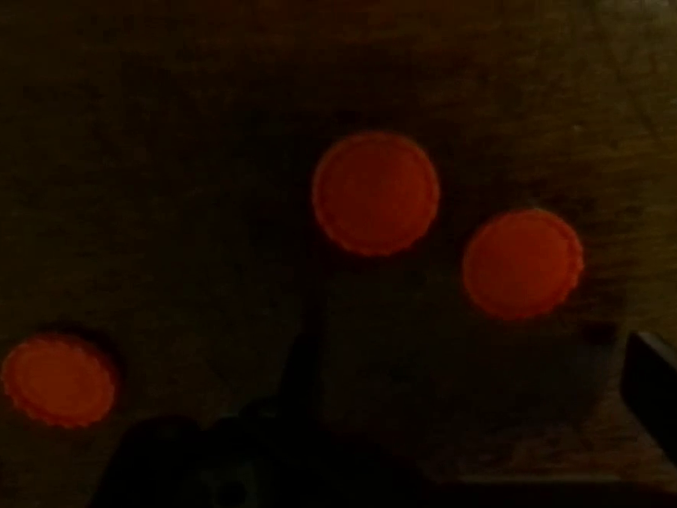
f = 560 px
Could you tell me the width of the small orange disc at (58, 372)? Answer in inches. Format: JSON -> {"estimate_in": 1.3}
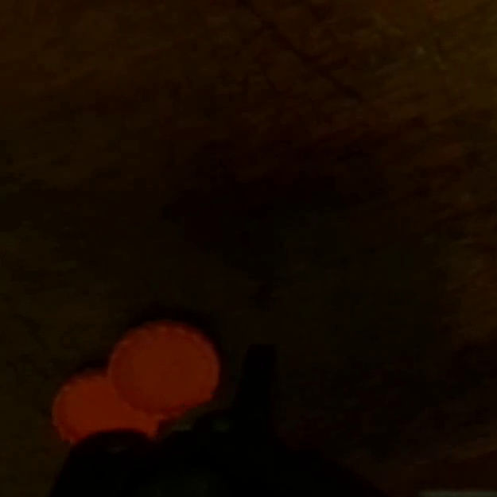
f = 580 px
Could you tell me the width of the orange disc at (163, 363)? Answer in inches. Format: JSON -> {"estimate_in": 1.2}
